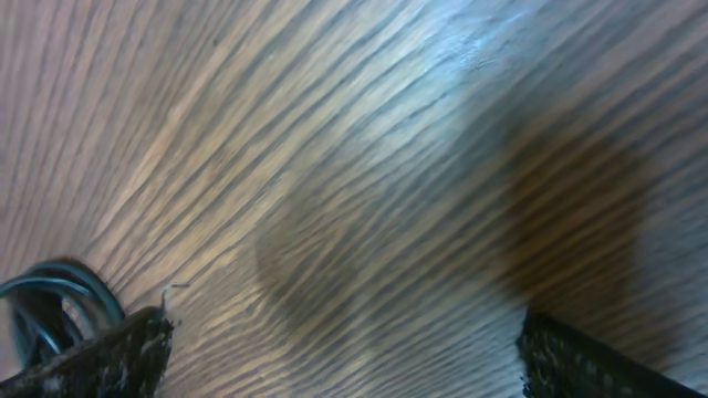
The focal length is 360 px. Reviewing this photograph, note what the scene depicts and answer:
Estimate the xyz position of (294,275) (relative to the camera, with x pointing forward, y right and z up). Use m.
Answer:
(0.126, -0.020, -0.028)

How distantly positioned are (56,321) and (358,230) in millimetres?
186

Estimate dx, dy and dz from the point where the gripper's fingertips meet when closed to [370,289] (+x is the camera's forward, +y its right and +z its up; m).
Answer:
(0.020, 0.006, 0.005)

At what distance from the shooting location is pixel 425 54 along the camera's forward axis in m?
0.091

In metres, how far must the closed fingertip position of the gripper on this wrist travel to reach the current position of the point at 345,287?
0.024

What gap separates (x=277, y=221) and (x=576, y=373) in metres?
0.092

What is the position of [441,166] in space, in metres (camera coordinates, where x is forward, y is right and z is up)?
(0.097, 0.024, 0.008)

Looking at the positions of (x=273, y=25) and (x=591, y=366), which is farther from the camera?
(x=273, y=25)

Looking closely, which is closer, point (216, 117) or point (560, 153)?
point (560, 153)

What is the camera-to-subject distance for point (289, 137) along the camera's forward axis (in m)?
0.113

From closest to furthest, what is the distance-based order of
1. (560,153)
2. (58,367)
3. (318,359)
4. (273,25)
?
(58,367) < (560,153) < (273,25) < (318,359)

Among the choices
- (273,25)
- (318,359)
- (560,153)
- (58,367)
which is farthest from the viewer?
(318,359)

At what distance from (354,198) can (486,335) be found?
0.055 metres

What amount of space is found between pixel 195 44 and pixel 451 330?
4.83 inches

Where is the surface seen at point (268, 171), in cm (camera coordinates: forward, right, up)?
(12.0, -2.8, 0.8)

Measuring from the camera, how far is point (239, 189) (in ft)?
0.414

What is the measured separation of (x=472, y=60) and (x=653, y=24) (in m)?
0.035

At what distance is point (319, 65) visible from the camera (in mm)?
104

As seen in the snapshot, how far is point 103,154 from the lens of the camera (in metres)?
0.152

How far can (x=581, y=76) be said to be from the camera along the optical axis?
8.0cm

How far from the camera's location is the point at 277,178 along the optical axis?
0.390 feet

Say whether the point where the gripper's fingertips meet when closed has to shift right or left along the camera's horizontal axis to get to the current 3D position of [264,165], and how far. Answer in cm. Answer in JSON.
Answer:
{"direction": "left", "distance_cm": 2.8}

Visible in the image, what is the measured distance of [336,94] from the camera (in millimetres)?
103

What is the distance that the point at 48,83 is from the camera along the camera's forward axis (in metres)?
0.155

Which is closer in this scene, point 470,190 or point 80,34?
point 470,190

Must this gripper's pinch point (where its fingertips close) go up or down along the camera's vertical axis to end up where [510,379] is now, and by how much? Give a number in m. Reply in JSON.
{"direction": "down", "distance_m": 0.018}

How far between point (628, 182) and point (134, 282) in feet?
0.616
